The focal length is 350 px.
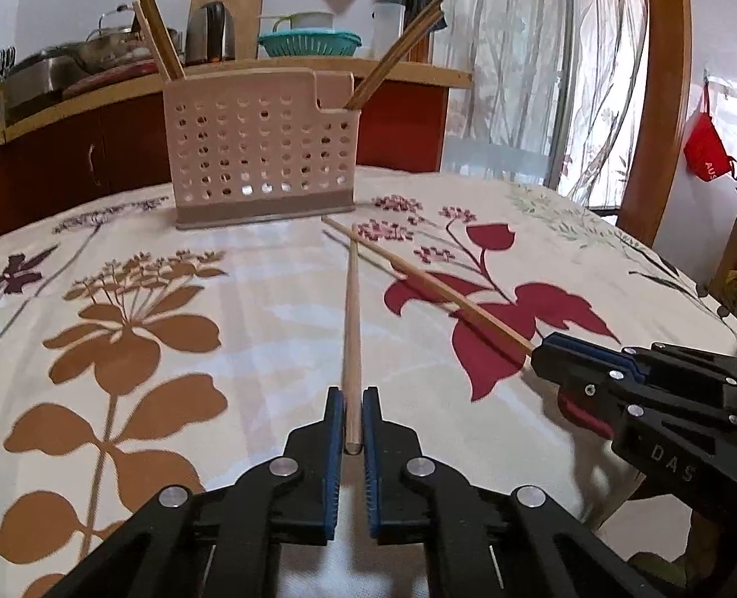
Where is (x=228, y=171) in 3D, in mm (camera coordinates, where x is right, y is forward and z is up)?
(-124, 285, 116)

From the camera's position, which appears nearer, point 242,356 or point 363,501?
point 363,501

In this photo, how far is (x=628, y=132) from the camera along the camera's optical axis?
4.447 ft

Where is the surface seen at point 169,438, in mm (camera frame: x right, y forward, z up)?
(-85, 125, -59)

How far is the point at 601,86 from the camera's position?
122.1cm

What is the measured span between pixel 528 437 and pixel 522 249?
219 mm

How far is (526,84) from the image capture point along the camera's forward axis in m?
1.217

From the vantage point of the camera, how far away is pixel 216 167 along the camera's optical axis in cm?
27.9

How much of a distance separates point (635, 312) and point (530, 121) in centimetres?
142.7

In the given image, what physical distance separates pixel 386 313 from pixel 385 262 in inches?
2.59

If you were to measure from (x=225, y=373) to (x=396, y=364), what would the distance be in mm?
85

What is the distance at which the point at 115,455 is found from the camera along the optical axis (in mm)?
112

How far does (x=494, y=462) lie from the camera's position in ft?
0.429

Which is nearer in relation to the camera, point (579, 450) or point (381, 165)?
point (579, 450)

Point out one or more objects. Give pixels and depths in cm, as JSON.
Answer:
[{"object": "floral tablecloth", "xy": [136, 309], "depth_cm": 19.5}, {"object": "perforated holder", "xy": [262, 154], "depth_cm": 28.6}, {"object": "round chopstick", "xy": [351, 315], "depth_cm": 20.0}]

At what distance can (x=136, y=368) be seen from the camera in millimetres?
153

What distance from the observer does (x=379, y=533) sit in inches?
2.53

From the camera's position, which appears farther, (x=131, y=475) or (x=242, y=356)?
(x=242, y=356)
